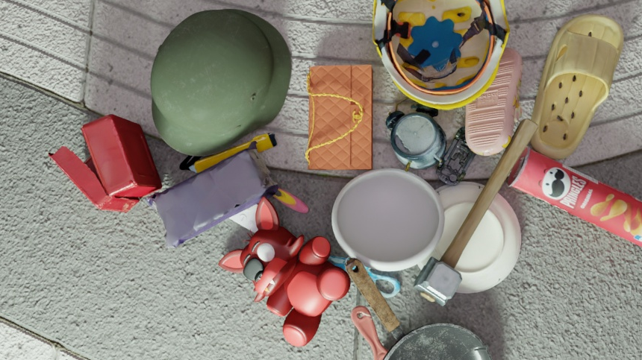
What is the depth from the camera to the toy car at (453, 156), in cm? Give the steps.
Edges: (464, 128), (437, 176)
Physical size across the view ≈ 9.1 cm
Size in the image = √((464 − 437)² + (176 − 128)²) = 55 px
Focal length ≈ 680 px
Depth = focal length × physical size / size in the image = 680 × 9.1 / 55 = 112.5 cm
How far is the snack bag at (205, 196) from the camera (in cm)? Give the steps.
Edges: (162, 223), (268, 170)
Physical size across the view ≈ 19.3 cm
Size in the image = √((268 − 162)² + (223 − 170)²) = 119 px
Depth = focal length × physical size / size in the image = 680 × 19.3 / 119 = 110.3 cm
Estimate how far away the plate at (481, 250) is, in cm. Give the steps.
Edges: (474, 182), (474, 293)
Physical size across the view ≈ 18.1 cm
Size in the image = 293 − 182 = 111 px
Depth = focal length × physical size / size in the image = 680 × 18.1 / 111 = 110.9 cm
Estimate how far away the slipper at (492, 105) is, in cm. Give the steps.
Edges: (505, 50), (499, 153)
Physical size across the view ≈ 16.9 cm
Size in the image = √((505 − 499)² + (153 − 50)²) = 103 px
Depth = focal length × physical size / size in the image = 680 × 16.9 / 103 = 111.6 cm
